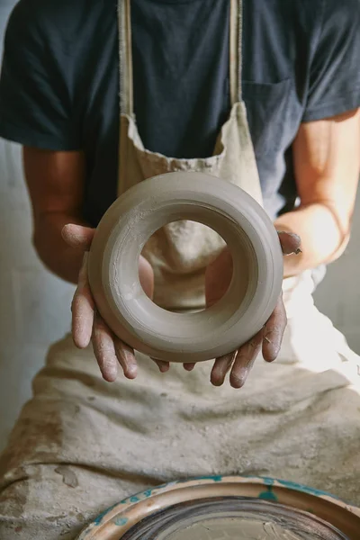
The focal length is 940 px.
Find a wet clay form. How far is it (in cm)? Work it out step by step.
Pixel: (213, 319)
Edge pixels: (89, 267), (282, 267)
Size in the image = 282 - 89 = 193 px
True size ≈ 20.0 cm
Distance = focal length × true size / size in the image = 940 × 20.0 / 193 = 97.4 cm
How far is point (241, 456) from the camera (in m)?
1.057
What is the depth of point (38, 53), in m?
1.282
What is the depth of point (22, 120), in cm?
129.1
